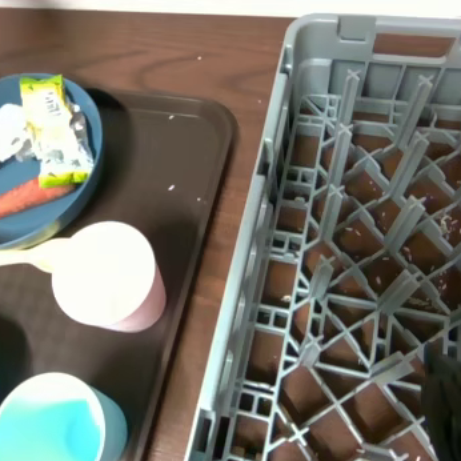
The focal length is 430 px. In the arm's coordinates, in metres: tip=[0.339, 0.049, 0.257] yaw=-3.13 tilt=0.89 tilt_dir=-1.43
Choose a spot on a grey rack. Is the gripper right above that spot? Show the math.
Grey rack: at (436, 237)
Where the gripper would land: (256, 431)
Gap right in the picture ≈ 0.155 m
Gap up in the picture ≈ 0.143 m
Picture right, in the arm's axes = (cos(yaw), sin(yaw)) = (cos(-3.13), sin(-3.13)) = (-1.000, -0.012)
Picture up, in the arm's axes = (-sin(yaw), cos(yaw)) = (0.012, -1.000)
Move = gap right × picture right + gap up × picture up = 0.155 × (-1.000, -0.012) + 0.143 × (0.012, -1.000) = (-0.153, -0.145) m
New position = tip + move = (0.339, 0.049) + (-0.153, -0.145) = (0.186, -0.096) m
Distance to move = √((-0.153)² + (-0.145)²) = 0.211 m
Lined up (within 0.02 m)? 0.211 ≥ 0.02, so no
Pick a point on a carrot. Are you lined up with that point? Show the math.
Carrot: at (27, 196)
Where the gripper would land: (256, 431)
Gap right in the picture ≈ -0.206 m
Gap up in the picture ≈ 0.204 m
Picture right, in the arm's axes = (cos(yaw), sin(yaw)) = (cos(-3.13), sin(-3.13)) = (-1.000, -0.012)
Picture up, in the arm's axes = (-sin(yaw), cos(yaw)) = (0.012, -1.000)
Move = gap right × picture right + gap up × picture up = -0.206 × (-1.000, -0.012) + 0.204 × (0.012, -1.000) = (0.208, -0.202) m
New position = tip + move = (0.339, 0.049) + (0.208, -0.202) = (0.547, -0.153) m
Distance to move = √(0.208² + (-0.202)²) = 0.290 m
Lined up (within 0.02 m)? 0.290 ≥ 0.02, so no
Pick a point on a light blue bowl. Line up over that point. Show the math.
Light blue bowl: at (60, 427)
Where the gripper would land: (256, 431)
Gap right in the picture ≈ -0.150 m
Gap up in the picture ≈ 0.003 m
Picture right, in the arm's axes = (cos(yaw), sin(yaw)) = (cos(-3.13), sin(-3.13)) = (-1.000, -0.012)
Picture up, in the arm's axes = (-sin(yaw), cos(yaw)) = (0.012, -1.000)
Move = gap right × picture right + gap up × picture up = -0.150 × (-1.000, -0.012) + 0.003 × (0.012, -1.000) = (0.150, -0.001) m
New position = tip + move = (0.339, 0.049) + (0.150, -0.001) = (0.489, 0.048) m
Distance to move = √(0.150² + (-0.001)²) = 0.150 m
Already lined up (within 0.02 m)? 0.150 ≥ 0.02, so no
